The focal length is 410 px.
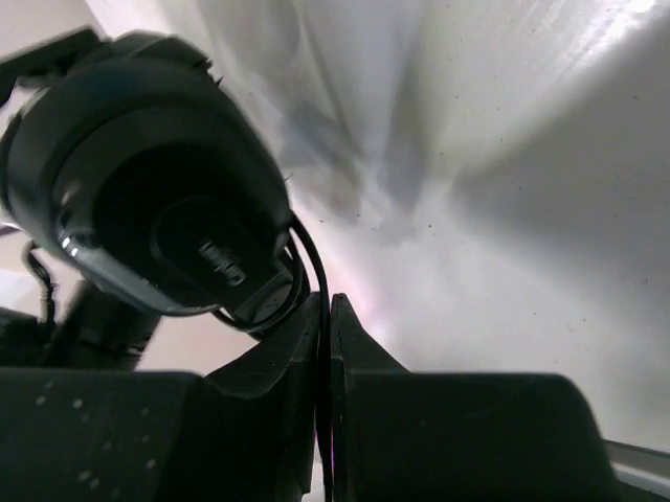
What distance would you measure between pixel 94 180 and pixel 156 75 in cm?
3.0

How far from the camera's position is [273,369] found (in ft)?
0.256

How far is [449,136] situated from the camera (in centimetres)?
11.5

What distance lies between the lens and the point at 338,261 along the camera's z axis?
35.0 cm

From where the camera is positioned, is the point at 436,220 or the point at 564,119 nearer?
the point at 564,119

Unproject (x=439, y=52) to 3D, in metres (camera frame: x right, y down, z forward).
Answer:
(0.023, -0.046, 0.097)

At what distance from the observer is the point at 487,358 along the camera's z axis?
0.700 ft

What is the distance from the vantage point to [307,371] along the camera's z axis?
0.078 m

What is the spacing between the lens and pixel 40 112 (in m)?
0.094

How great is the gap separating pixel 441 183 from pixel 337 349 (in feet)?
0.233

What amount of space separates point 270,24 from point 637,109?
0.133 meters

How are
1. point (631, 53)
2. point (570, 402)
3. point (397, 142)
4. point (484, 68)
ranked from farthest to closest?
1. point (397, 142)
2. point (484, 68)
3. point (631, 53)
4. point (570, 402)

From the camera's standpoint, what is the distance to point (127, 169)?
0.095 m

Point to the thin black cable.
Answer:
[321,270]

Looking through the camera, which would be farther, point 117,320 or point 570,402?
point 117,320

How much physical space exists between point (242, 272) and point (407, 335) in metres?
0.222

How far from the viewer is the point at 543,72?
3.08 inches

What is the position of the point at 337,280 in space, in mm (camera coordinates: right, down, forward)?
(-7, 33, 415)
